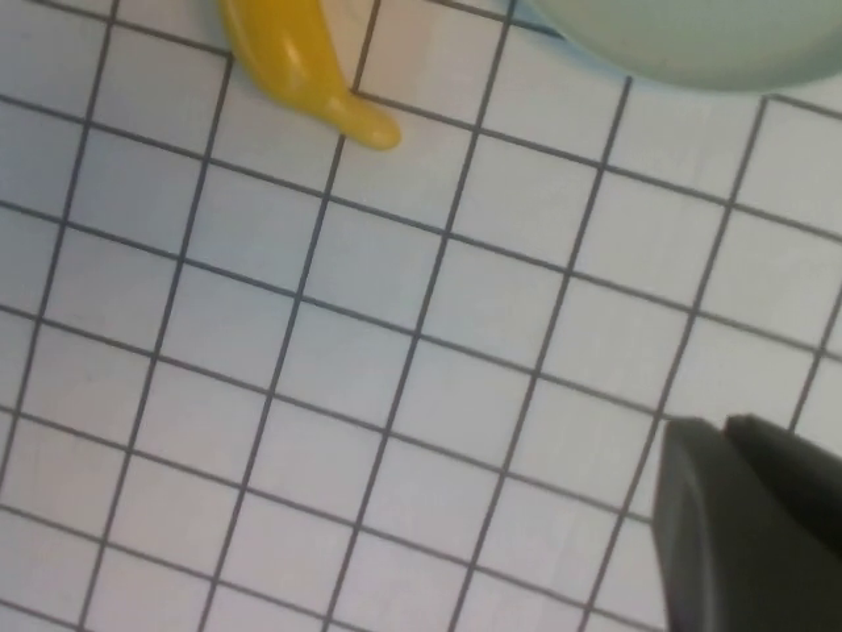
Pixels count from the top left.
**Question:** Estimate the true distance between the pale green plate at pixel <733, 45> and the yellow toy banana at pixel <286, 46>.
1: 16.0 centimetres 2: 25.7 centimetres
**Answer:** 1

